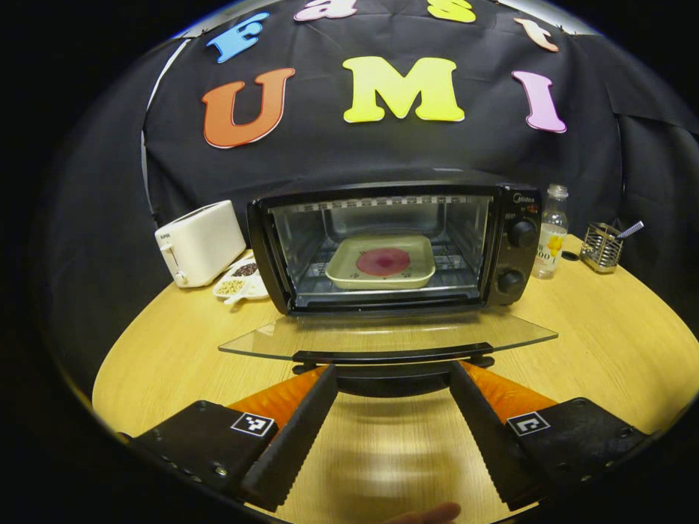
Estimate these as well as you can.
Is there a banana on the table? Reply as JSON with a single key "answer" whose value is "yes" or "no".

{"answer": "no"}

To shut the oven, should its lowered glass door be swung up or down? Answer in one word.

Up

Tell me how far into the scene the black electric oven at column 399, row 248 sits, measured from the camera. I need it in cm. Roughly is fine. Leave out the unit.

37

The white toaster at column 201, row 242 — depth? I need it in cm. Roughly is fine. Leave out the unit.

43

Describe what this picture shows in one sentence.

A gripper with two black and orange fingers faces an open black countertop oven holding a tray with a round reddish item, on a wooden table with a white toaster and a clear bottle, in front of a black cloth decorated with colourful letters.

